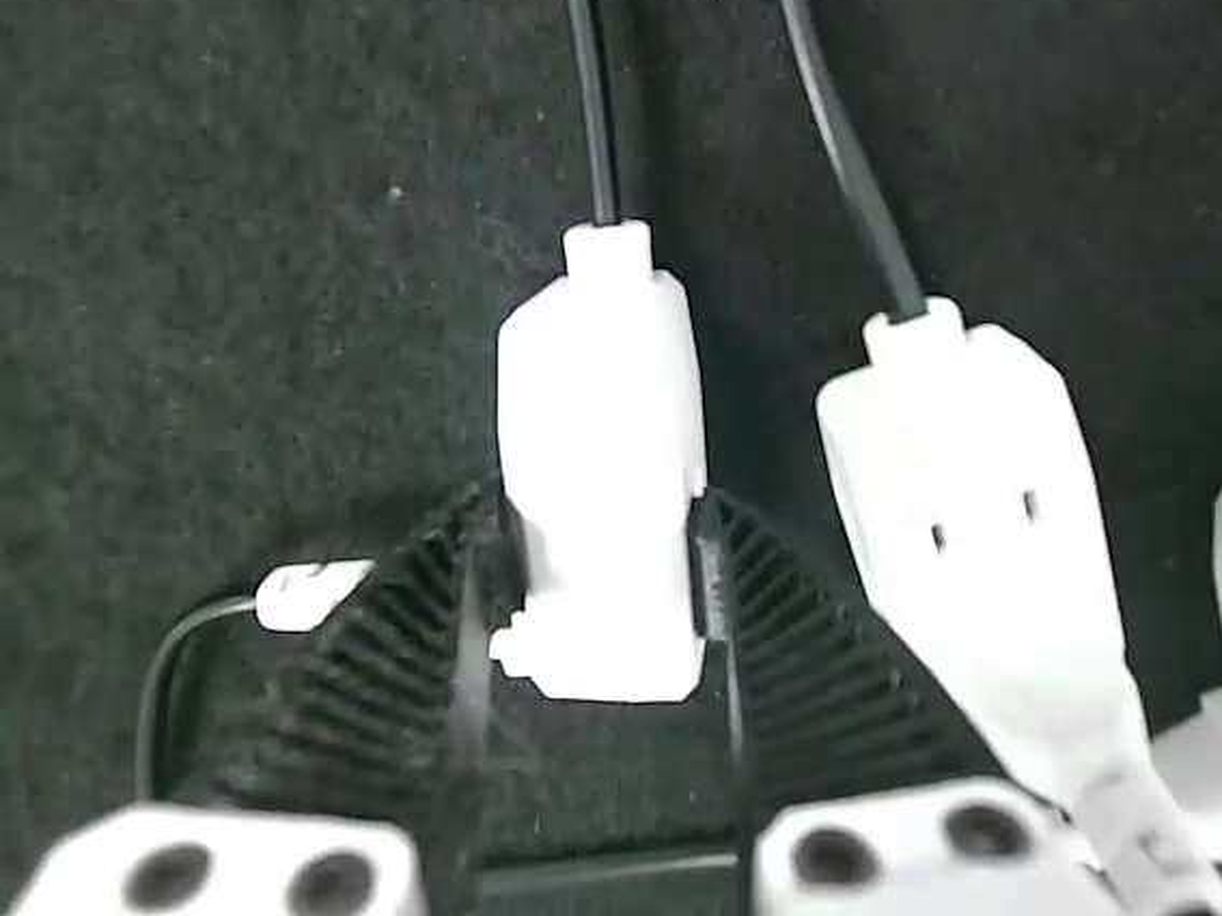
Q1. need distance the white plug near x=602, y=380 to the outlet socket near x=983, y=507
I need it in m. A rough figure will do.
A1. Roughly 0.05 m in a straight line.

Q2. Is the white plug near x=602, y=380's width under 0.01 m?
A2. No.

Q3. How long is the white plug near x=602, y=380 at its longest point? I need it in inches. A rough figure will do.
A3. My estimate is 2 in.

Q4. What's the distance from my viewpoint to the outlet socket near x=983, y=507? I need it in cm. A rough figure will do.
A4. I'd estimate 12 cm.

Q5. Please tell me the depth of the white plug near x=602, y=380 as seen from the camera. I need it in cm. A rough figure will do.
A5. The white plug near x=602, y=380 sits about 12 cm away.

